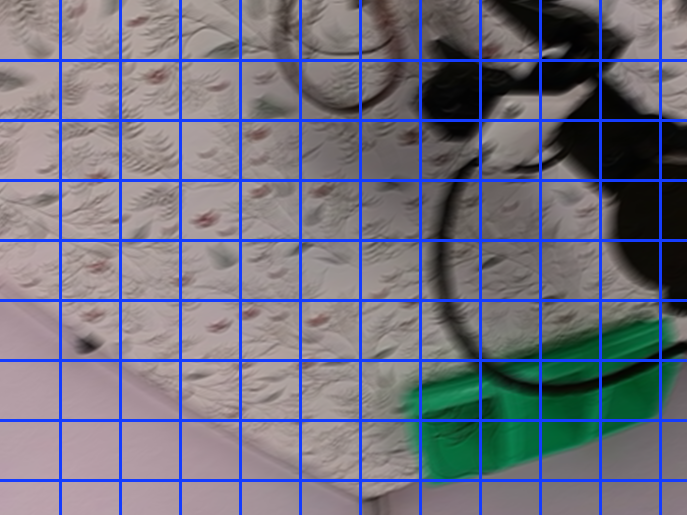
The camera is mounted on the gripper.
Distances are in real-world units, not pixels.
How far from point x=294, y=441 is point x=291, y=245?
35.9 cm
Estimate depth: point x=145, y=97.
38.5 cm
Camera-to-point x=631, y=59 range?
39.0 cm
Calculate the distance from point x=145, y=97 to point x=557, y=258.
44.0 cm
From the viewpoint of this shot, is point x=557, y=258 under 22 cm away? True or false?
False
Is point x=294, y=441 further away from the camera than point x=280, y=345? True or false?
True
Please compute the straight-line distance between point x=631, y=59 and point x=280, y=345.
46.8 cm
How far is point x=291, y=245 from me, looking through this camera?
49.5 cm
